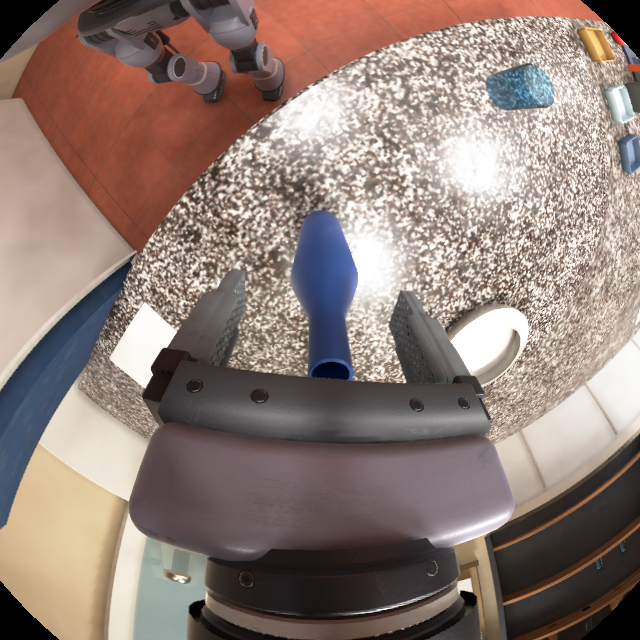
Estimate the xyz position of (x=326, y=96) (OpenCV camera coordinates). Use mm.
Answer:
(9, -307, 244)

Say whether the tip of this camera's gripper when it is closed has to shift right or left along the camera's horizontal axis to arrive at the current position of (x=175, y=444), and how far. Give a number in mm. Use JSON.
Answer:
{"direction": "left", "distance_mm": 33}

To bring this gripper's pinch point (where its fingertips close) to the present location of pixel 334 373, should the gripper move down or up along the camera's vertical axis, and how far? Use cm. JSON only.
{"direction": "down", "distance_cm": 4.4}

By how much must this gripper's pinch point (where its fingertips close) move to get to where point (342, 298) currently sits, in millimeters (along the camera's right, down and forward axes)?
(14, -2, 16)

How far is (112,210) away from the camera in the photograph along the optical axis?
106.1cm

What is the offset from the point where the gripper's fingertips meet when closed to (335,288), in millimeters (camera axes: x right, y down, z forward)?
(10, -9, 17)

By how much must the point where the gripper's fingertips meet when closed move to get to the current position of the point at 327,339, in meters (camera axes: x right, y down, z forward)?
(0.003, 0.023, -0.022)

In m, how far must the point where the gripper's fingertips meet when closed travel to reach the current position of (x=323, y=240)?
0.085

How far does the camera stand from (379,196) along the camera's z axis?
1.090 ft

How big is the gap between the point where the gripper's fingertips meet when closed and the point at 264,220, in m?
0.258

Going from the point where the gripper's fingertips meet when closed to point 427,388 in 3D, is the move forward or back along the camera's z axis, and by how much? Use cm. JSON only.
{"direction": "back", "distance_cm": 8.3}

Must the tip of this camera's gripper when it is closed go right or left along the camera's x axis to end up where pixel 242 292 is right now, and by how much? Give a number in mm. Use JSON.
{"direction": "left", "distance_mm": 46}

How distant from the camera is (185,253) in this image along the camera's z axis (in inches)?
14.81

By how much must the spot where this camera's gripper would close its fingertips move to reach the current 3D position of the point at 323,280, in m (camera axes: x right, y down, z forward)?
(0.001, -0.015, 0.021)

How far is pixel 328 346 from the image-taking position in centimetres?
12.6

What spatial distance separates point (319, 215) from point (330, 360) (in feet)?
0.823

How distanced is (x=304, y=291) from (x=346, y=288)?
30 millimetres

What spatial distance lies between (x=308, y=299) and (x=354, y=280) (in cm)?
4.8

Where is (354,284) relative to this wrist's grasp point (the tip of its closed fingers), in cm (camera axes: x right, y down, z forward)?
(2.6, -1.5, 4.4)

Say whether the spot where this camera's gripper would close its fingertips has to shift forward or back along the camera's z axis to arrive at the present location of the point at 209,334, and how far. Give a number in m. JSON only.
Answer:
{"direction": "back", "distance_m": 0.062}
